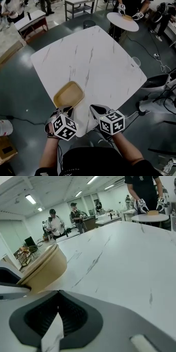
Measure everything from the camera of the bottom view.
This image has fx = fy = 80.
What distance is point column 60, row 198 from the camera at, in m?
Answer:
3.730m.
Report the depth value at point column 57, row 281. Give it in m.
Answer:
0.241m.
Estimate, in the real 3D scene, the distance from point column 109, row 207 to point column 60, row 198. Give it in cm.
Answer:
365.4cm.
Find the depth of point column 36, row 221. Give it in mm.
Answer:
3655mm.
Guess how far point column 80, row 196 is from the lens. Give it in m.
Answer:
4.308m.
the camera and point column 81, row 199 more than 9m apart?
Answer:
No.
